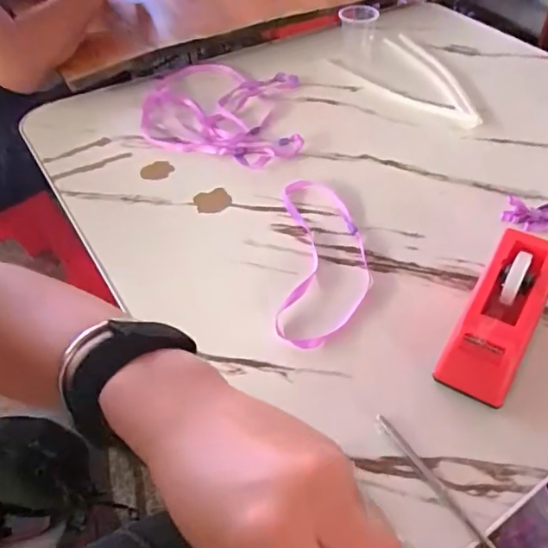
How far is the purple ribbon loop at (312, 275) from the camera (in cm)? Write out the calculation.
Endpoints: (321, 183), (310, 350)
Actual size ≈ 17.7 cm
Size in the image = √((321 − 310)² + (350 − 183)²) = 167 px
Focal length ≈ 500 px
Distance from the camera = focal length × actual size / size in the image = 500 × 17.7 / 167 = 53.0 cm
